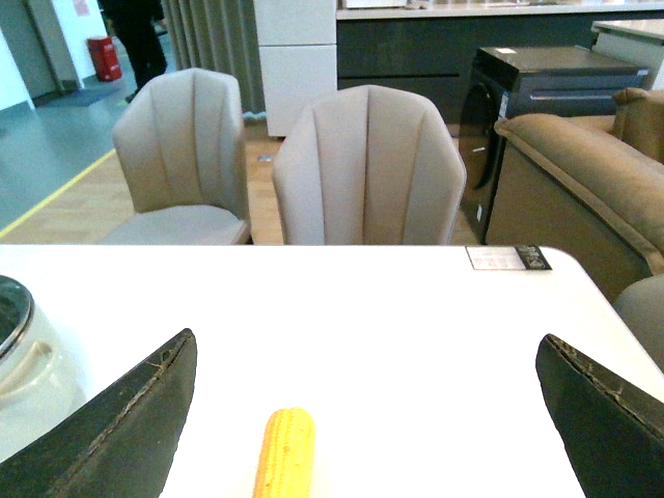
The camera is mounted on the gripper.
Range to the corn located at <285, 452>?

37.2 centimeters

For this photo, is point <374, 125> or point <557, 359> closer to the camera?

Point <557, 359>

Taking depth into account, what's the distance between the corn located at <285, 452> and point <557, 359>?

33.3 centimeters

